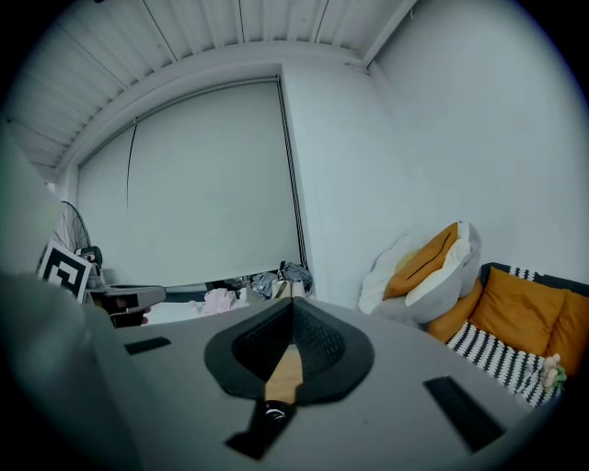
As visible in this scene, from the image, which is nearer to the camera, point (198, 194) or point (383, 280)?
point (383, 280)

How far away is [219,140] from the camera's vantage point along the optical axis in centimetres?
97.5

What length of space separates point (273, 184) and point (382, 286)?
111.9 centimetres

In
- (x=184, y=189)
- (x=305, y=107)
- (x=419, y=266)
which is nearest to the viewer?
(x=419, y=266)

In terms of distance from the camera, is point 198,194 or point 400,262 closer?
point 400,262

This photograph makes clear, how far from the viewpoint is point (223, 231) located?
3.497 feet

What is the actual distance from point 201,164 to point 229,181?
311mm

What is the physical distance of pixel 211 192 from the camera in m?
1.015

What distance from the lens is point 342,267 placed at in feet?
3.272

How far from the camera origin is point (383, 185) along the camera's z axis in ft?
3.230

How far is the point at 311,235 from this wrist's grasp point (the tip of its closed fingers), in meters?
0.844

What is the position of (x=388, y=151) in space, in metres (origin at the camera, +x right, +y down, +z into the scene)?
(0.803, -0.729, 0.967)

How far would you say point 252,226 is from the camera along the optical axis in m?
1.113

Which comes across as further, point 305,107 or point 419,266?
point 305,107

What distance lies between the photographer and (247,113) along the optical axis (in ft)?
3.245

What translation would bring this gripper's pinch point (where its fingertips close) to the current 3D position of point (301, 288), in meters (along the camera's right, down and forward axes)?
(0.046, 0.323, 0.846)

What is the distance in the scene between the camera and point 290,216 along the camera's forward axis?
3.831 feet

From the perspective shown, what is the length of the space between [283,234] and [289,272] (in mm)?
326

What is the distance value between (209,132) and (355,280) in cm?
177.0

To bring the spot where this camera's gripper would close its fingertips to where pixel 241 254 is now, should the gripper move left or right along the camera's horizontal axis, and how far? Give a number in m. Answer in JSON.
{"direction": "left", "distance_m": 0.446}

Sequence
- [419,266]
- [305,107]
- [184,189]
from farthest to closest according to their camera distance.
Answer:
[184,189] → [305,107] → [419,266]

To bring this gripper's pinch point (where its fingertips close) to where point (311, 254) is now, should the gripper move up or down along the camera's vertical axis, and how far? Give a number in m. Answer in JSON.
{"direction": "down", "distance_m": 0.081}

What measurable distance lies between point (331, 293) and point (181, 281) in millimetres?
1303

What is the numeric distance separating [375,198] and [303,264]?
2.659 ft

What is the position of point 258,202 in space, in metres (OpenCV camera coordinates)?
(-0.308, -0.267, 1.103)

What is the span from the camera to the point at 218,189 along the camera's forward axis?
102.5cm

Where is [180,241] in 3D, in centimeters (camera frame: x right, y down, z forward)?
(-98.1, 5.1, 99.3)
